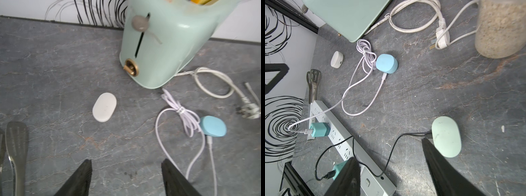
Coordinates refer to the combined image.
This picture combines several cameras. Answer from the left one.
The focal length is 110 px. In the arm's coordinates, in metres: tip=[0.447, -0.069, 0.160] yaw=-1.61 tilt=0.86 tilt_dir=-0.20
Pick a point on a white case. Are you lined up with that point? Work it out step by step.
White case: at (104, 107)
Spot straight below the gripper: (112, 152)
Offset right in the image ≈ -0.022 m
Offset up in the image ≈ 0.082 m
Image right, in the arm's axes = (cos(yaw), sin(yaw)) = (cos(-1.61), sin(-1.61)) = (-0.039, -0.999)
Image up, in the arm's axes = (-sin(yaw), cos(yaw)) = (0.999, -0.039)
Move = offset right × image right + offset up × image up = -0.022 × (-0.039, -0.999) + 0.082 × (0.999, -0.039) = (0.083, 0.019) m
Goal = tip + move = (0.447, -0.069) + (0.083, 0.019) = (0.530, -0.050) m
Distance to move = √(0.083² + 0.019²) = 0.085 m
Lined up (within 0.02 m)? 0.085 ≥ 0.02, so no
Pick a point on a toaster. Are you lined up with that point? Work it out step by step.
Toaster: at (167, 47)
Spot straight below the gripper: (112, 152)
Offset right in the image ≈ 0.066 m
Offset up in the image ≈ 0.139 m
Image right, in the arm's axes = (cos(yaw), sin(yaw)) = (cos(-1.61), sin(-1.61)) = (-0.039, -0.999)
Image up, in the arm's axes = (-sin(yaw), cos(yaw)) = (0.999, -0.039)
Move = offset right × image right + offset up × image up = 0.066 × (-0.039, -0.999) + 0.139 × (0.999, -0.039) = (0.136, -0.071) m
Goal = tip + move = (0.447, -0.069) + (0.136, -0.071) = (0.583, -0.140) m
Distance to move = √(0.136² + (-0.071)²) = 0.153 m
Lined up (within 0.02 m)? 0.153 ≥ 0.02, so no
